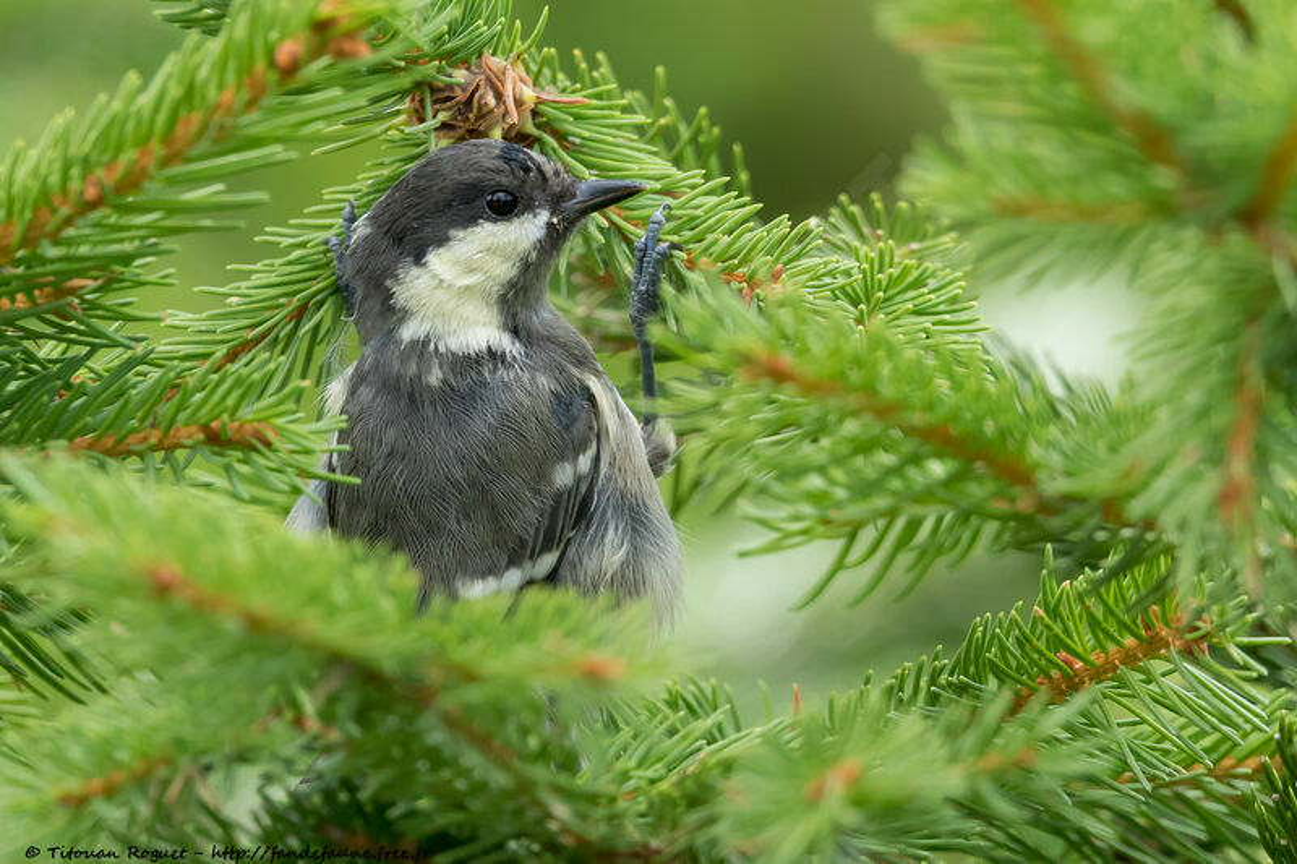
To grasp the bird at (492, 389), the gripper must open about four centimetres.
From the look of it, the bird at (492, 389) is nineteen centimetres from the camera.
